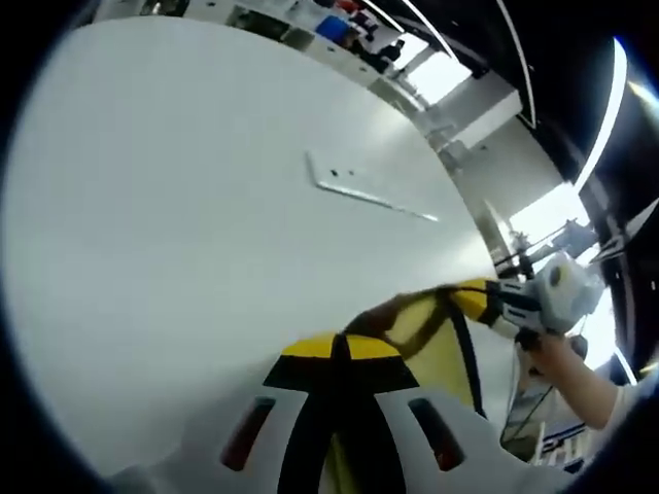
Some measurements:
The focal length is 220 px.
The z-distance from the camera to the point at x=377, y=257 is 9.2 inches.
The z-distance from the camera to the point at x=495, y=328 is 7.1 inches.
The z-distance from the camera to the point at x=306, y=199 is 8.1 inches.
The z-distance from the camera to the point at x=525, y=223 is 126.6 inches.
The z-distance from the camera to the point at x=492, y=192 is 148.0 inches.
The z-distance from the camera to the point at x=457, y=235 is 18.9 inches.
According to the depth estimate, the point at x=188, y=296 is 4.1 inches from the camera.
